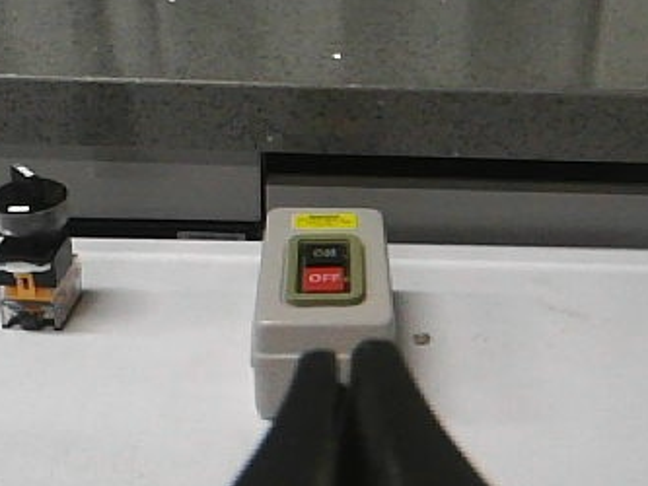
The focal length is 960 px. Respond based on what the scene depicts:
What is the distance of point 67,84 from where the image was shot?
49.1 cm

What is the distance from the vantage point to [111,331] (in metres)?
0.462

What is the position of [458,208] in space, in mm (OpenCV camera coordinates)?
(75, -19, 534)

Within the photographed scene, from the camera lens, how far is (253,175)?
0.529m

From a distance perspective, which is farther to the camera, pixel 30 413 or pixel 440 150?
pixel 440 150

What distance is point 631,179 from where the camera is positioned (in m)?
0.527

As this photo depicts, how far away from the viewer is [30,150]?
51.6cm

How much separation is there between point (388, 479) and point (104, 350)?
38.0cm

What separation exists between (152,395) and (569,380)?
18.3 cm

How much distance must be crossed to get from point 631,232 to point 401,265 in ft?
0.438

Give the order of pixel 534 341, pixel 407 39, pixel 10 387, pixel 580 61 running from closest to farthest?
1. pixel 10 387
2. pixel 534 341
3. pixel 580 61
4. pixel 407 39

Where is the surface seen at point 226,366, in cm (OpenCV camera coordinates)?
(-4.4, 5.5, 44.0)

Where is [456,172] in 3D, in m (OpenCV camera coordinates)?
(0.073, -0.039, 0.528)

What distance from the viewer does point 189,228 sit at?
1.798ft

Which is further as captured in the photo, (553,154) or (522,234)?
(522,234)

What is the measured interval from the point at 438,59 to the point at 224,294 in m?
0.179

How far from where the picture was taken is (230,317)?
474mm

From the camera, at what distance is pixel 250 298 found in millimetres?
489

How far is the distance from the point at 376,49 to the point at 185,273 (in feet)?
0.552

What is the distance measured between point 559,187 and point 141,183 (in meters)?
0.231

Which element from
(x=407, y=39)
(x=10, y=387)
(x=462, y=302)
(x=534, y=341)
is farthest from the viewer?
(x=407, y=39)

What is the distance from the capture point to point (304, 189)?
1.736ft

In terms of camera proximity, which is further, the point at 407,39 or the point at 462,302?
the point at 407,39
